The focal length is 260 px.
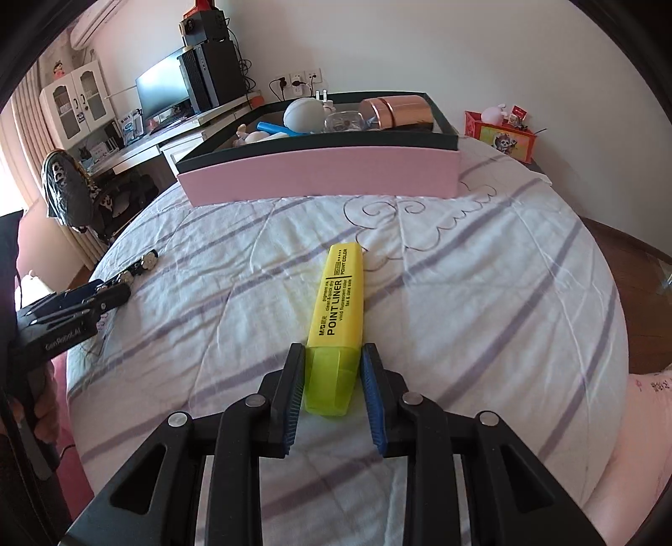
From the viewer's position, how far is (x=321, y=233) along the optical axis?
0.188 metres

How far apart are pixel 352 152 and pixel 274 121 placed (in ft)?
0.926

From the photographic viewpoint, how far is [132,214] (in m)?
1.324

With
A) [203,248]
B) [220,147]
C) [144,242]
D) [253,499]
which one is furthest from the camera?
[220,147]

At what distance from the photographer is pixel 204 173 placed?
8.83 inches

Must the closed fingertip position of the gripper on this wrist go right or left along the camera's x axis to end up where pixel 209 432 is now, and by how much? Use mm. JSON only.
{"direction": "left", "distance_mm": 39}

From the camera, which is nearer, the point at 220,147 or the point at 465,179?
the point at 465,179

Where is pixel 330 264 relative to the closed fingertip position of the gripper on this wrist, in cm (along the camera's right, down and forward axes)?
(-0.2, -5.0, 2.1)

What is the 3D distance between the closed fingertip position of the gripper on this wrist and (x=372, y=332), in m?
0.024

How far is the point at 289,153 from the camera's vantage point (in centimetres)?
19.8

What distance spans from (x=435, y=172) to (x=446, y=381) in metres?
0.160

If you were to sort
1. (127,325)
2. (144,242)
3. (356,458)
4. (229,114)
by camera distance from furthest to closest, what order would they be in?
(229,114) > (144,242) > (127,325) > (356,458)

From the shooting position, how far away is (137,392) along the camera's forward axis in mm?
119

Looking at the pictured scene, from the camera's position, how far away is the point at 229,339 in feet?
0.457

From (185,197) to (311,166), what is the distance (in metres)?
0.187

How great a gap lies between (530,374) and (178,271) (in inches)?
9.81

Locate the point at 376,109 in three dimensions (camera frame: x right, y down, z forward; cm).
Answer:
(3.5, -13.9, 16.5)

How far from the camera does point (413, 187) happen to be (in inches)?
7.85

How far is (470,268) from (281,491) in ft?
0.521

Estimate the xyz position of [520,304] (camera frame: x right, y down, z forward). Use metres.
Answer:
(0.111, 0.010, 0.122)

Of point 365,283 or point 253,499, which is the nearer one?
point 253,499

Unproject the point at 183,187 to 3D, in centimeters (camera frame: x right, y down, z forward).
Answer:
(-16.6, -11.4, 24.2)

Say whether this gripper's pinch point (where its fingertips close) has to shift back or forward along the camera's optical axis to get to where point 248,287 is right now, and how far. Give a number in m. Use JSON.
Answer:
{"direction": "forward", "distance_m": 0.034}

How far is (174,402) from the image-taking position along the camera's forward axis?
4.52 inches

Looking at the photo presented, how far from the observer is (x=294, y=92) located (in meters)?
1.088

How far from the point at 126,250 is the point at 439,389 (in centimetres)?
32.4

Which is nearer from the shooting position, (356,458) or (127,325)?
(356,458)
